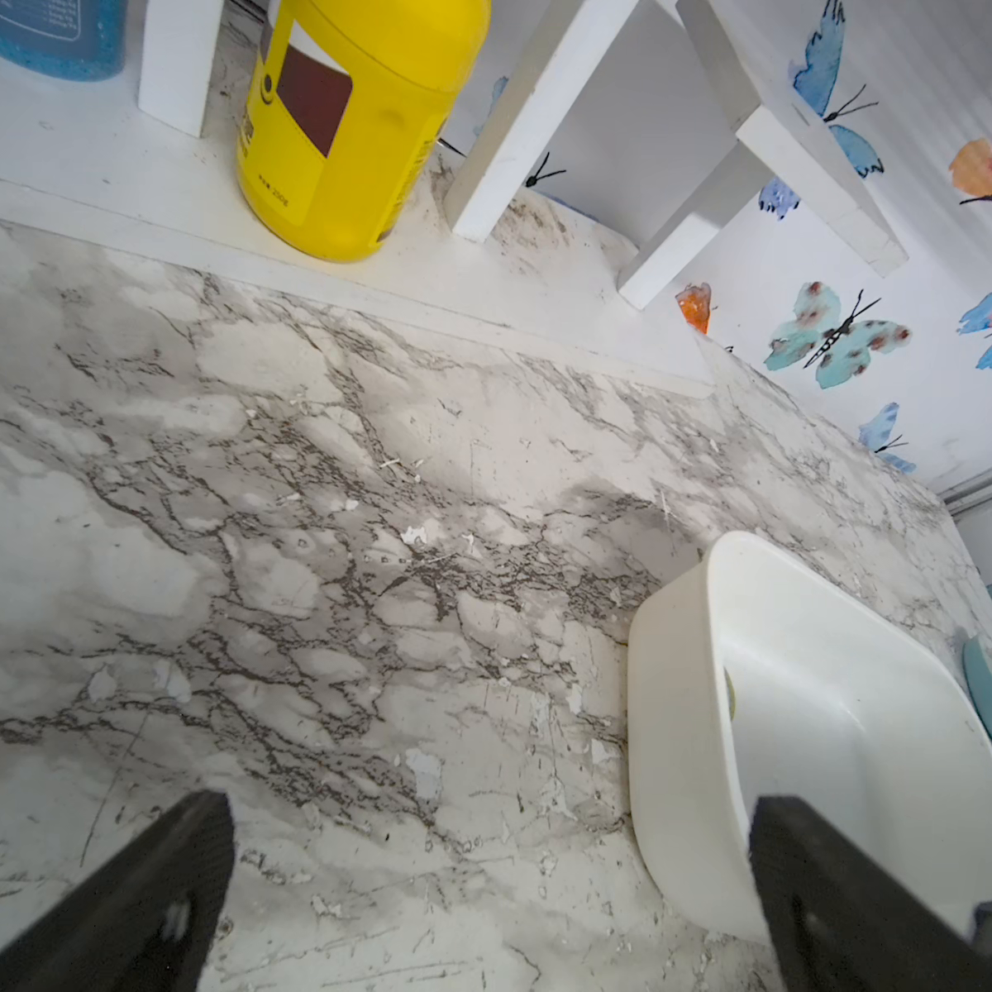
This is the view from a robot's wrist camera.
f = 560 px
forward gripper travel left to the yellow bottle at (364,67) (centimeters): 17
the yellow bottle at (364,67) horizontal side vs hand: left
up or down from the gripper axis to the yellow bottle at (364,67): up
